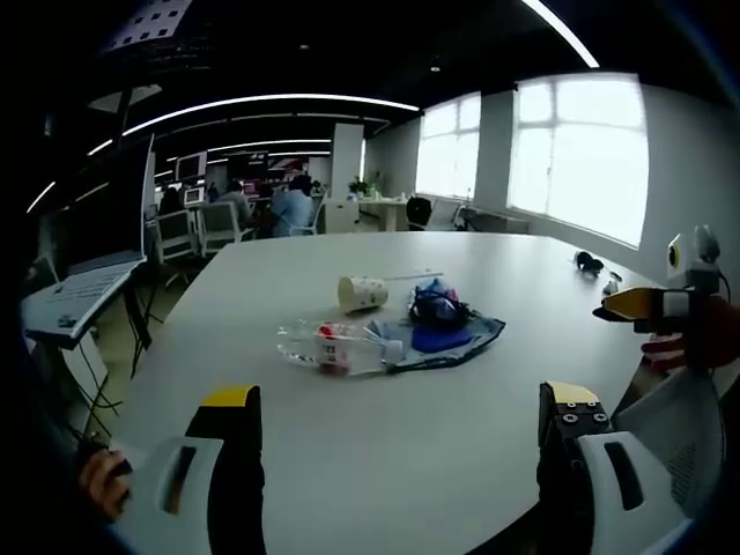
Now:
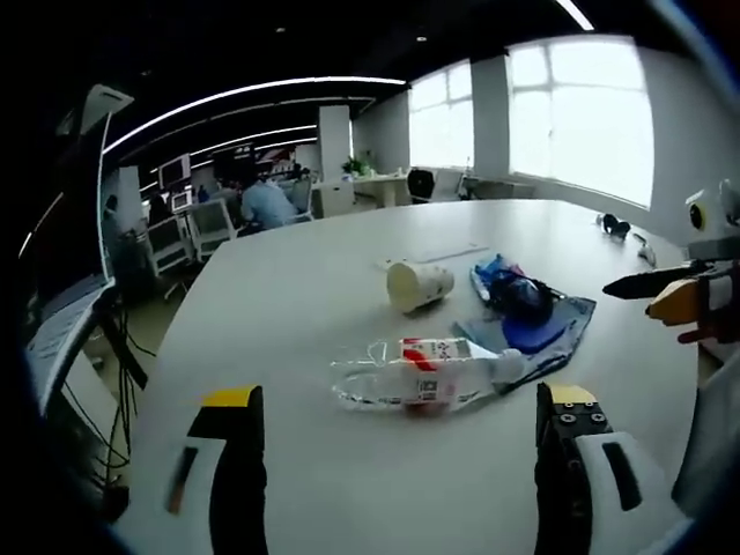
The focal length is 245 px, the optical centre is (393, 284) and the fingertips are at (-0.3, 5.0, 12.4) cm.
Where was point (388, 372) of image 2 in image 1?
[310, 338]
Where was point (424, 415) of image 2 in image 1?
[331, 373]
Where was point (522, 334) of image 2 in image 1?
[426, 338]
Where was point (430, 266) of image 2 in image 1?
[370, 281]
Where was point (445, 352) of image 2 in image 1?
[345, 332]
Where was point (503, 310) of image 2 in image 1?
[419, 319]
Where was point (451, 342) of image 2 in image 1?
[353, 328]
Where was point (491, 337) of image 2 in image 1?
[400, 336]
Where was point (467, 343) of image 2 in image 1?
[368, 332]
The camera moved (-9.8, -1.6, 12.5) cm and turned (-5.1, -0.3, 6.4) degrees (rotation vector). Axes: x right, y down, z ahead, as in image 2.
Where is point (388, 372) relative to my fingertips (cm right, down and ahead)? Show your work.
Match in image 1: (310, 338)
Lens distortion: too large to triangulate
Depth by eye ≈ 19.4 cm
Right of the camera ≈ -0.4 cm
Down from the camera ≈ 7.3 cm
From the fingertips = (right, down, depth) − fingertips = (-0.4, 7.3, 19.4) − (-0.3, 5.0, 12.4) = (-0.1, 2.3, 7.0) cm
Between the fingers? no
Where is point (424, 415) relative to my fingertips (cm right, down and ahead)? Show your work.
Match in image 1: (331, 373)
Lens distortion: too large to triangulate
Depth by eye ≈ 19.9 cm
Right of the camera ≈ 2.9 cm
Down from the camera ≈ 11.9 cm
From the fingertips = (right, down, depth) − fingertips = (2.9, 11.9, 19.9) − (-0.3, 5.0, 12.4) = (3.2, 6.9, 7.5) cm
Between the fingers? no
